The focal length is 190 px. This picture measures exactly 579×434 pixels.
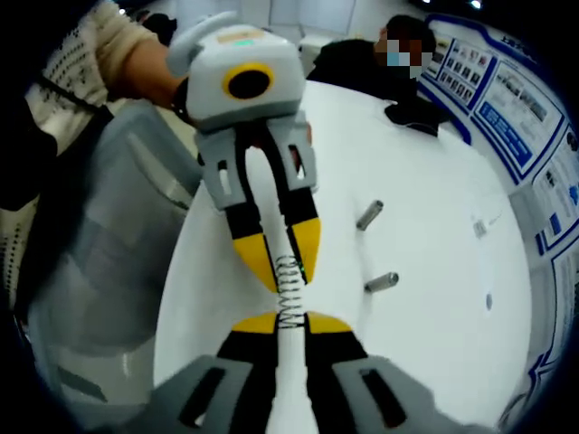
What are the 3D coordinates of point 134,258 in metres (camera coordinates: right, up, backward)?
(-0.207, -0.045, -0.182)

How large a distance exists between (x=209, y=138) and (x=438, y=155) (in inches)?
23.06

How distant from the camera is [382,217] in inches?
10.68

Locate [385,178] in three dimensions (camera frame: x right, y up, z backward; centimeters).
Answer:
(17.1, 8.3, -31.5)

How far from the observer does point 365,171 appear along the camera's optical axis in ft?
1.035

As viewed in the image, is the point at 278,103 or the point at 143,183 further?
the point at 143,183

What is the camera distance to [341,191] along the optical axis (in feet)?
0.934

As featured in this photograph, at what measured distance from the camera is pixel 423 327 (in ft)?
0.632

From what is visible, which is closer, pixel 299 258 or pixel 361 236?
pixel 299 258

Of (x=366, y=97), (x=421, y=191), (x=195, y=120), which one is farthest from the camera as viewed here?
(x=366, y=97)

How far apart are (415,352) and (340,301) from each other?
0.472ft

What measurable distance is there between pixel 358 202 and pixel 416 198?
13.6 centimetres

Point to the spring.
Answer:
(288,289)

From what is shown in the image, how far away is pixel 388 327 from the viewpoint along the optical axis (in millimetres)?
193

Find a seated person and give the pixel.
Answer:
[398, 68]

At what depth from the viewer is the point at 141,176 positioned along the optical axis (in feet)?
0.669

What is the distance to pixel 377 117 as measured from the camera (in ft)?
1.445

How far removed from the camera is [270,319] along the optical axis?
0.296 ft

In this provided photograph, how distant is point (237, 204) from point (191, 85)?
0.268ft
